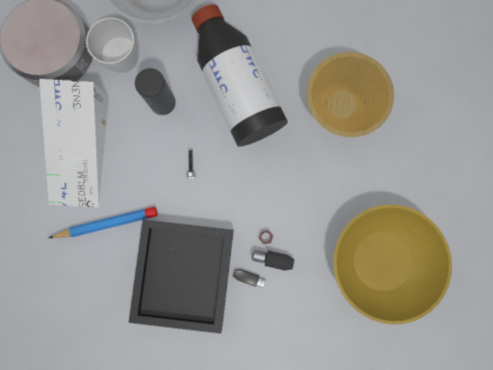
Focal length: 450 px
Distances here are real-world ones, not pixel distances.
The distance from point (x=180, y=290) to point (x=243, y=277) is 6.2 cm.
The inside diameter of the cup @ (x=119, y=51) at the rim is 4.3 cm.
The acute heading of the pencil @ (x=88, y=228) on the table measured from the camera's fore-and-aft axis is 78 degrees.
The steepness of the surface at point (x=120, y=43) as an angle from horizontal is 0 degrees.
